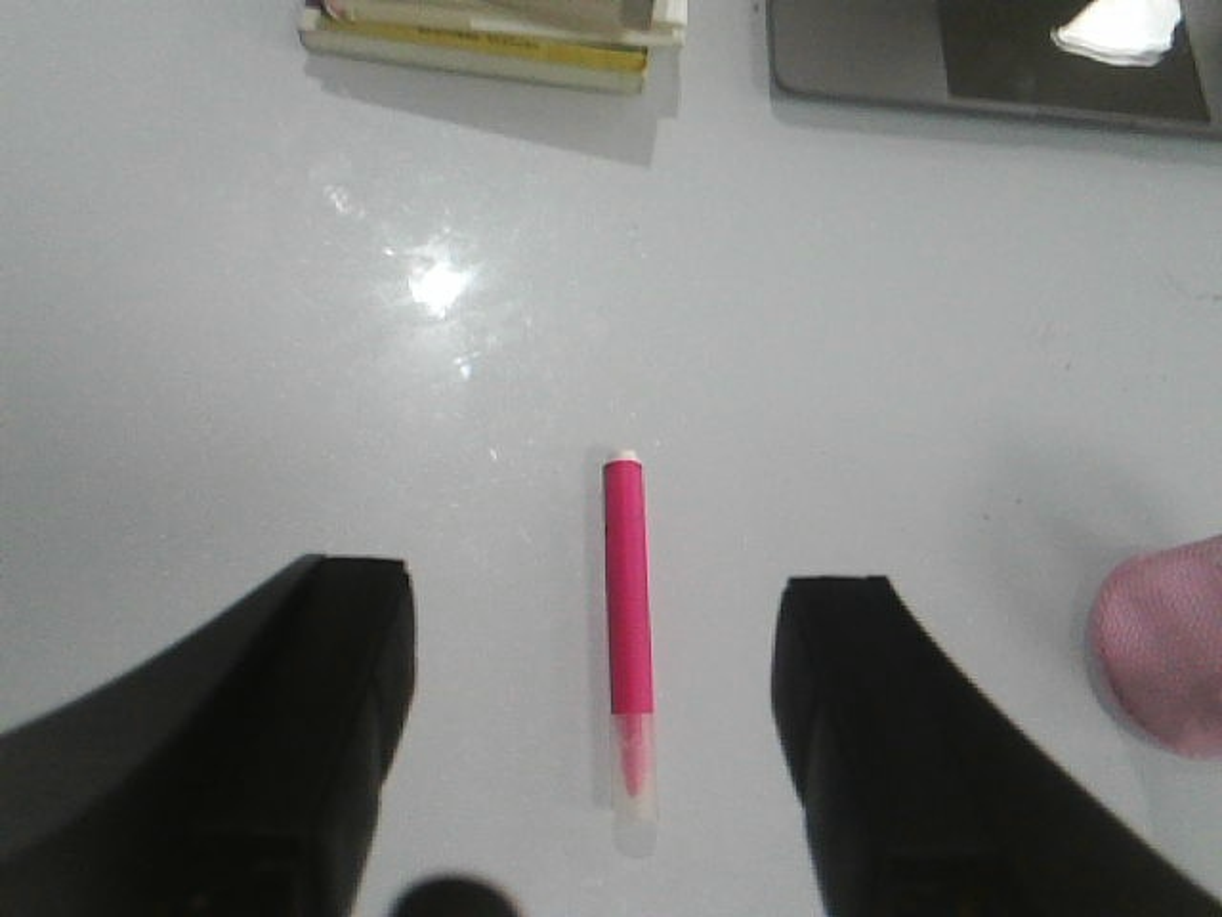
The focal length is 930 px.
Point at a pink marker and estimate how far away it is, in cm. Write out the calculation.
Position in the image: (631, 648)
Opposite edges: (622, 453), (636, 820)
Size in the image = √((636 - 622)² + (820 - 453)²) = 367 px
Actual size ≈ 12.9 cm
Distance from the camera = focal length · actual size / size in the image = 930 · 12.9 / 367 = 32.7 cm
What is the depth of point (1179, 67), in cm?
47.0
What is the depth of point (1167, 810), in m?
0.353
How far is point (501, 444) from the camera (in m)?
0.367
